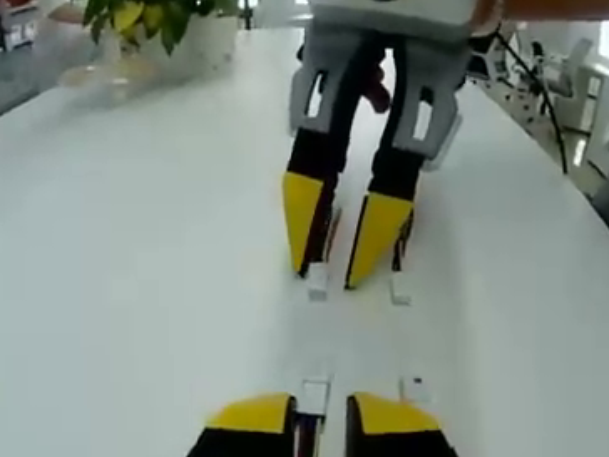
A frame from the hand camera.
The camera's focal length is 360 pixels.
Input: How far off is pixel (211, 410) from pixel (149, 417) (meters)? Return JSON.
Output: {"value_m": 0.026}
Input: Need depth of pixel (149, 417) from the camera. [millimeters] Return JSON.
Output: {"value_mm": 116}
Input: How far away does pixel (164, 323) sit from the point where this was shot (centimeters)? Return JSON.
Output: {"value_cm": 15.5}
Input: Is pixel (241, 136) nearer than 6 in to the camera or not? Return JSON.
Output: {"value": false}
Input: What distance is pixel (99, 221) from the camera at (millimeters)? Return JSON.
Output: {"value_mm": 228}
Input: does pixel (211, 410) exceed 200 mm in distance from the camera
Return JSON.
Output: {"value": false}
